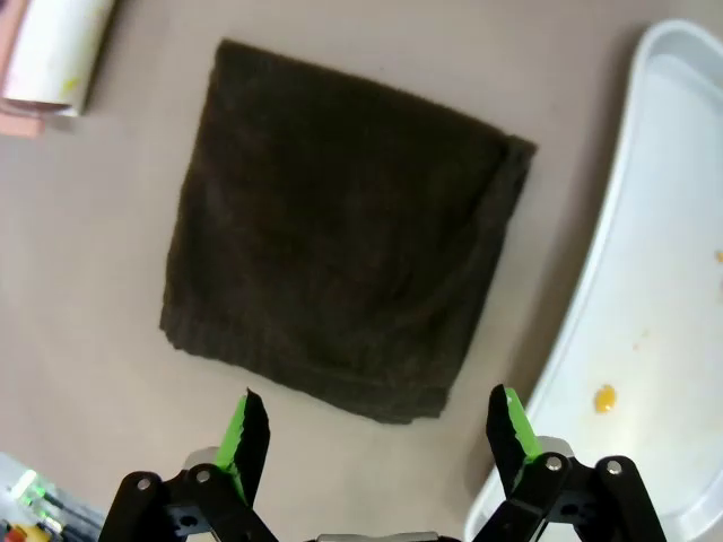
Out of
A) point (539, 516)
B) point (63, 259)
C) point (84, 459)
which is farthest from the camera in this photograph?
point (84, 459)

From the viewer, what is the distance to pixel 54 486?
27.6cm

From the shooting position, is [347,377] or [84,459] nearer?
[347,377]

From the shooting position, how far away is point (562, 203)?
0.633ft

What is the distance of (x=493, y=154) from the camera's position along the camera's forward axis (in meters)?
0.179

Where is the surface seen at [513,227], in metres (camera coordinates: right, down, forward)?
(0.076, -0.026, 0.198)

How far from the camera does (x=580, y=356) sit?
0.211 m

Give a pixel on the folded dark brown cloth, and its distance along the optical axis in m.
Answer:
[340, 226], 0.193 m

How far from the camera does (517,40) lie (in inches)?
6.83

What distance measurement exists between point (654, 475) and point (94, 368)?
0.421m

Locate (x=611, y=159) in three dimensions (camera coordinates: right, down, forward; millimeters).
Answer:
(133, -63, 185)

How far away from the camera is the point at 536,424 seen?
0.730 feet

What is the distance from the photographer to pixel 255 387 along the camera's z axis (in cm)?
22.8

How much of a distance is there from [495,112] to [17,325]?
1.135 feet

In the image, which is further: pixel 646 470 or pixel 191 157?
pixel 646 470

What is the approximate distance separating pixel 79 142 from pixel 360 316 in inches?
7.63

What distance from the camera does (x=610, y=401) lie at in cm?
22.0

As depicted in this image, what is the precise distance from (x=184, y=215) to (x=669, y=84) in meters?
0.280
